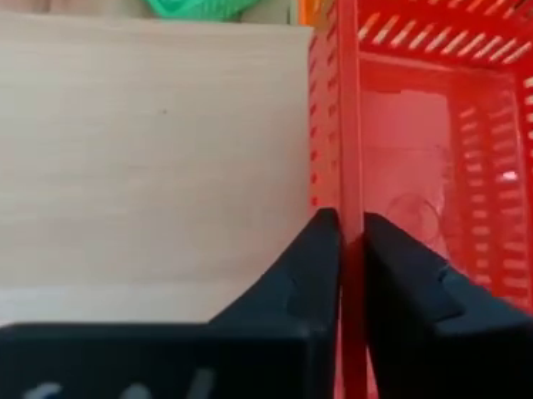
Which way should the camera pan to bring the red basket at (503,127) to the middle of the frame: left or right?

right

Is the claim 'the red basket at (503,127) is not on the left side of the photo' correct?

yes

